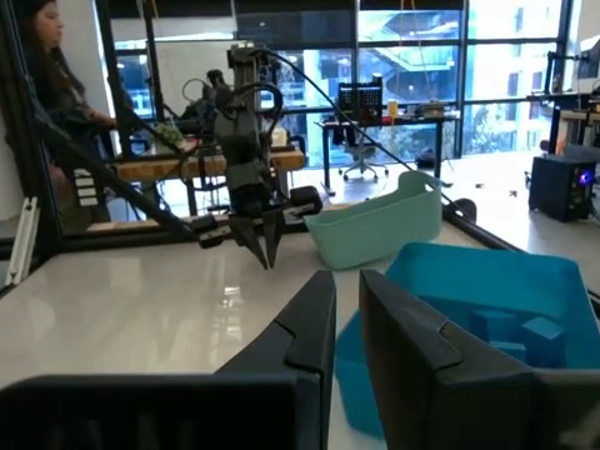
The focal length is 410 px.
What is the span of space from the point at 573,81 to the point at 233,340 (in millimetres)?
4380

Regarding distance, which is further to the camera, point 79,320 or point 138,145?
point 138,145

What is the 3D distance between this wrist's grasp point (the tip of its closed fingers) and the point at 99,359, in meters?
0.395

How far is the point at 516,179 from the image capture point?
12.948 feet

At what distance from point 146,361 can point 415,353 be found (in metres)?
0.400

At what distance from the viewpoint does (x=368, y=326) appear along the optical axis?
94 millimetres

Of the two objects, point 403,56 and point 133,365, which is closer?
point 133,365

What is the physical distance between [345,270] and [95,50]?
3570 millimetres

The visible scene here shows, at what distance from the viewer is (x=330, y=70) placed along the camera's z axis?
4.029m

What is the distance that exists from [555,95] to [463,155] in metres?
1.024

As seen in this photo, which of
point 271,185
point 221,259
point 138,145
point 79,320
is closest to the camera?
point 79,320

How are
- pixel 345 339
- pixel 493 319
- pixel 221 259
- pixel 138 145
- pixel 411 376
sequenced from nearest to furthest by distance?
pixel 411 376 < pixel 345 339 < pixel 493 319 < pixel 221 259 < pixel 138 145

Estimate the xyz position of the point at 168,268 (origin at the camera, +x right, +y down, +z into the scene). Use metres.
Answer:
(-0.203, 0.066, 0.637)

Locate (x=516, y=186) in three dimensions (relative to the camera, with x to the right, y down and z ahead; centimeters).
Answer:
(212.7, -37.4, 389.5)

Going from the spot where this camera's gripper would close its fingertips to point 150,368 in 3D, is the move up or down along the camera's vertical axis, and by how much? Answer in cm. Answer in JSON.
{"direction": "down", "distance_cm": 12.0}

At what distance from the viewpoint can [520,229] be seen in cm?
308.5

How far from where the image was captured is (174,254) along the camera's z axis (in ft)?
2.261

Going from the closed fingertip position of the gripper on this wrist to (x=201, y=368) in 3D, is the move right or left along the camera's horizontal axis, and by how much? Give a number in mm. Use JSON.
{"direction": "left", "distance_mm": 108}

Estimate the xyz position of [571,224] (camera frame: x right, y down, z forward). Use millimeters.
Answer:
(2166, -5, 3137)

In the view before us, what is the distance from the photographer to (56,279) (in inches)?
24.48

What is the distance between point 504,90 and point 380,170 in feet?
5.187

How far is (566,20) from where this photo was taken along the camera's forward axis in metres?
3.976

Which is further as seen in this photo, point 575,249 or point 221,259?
point 575,249

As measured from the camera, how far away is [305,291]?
0.295 feet

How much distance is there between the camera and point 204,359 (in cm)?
40.5

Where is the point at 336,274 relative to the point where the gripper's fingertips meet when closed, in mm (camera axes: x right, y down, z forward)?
(37, 51, 462)

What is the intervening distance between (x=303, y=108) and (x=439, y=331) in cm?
392.1
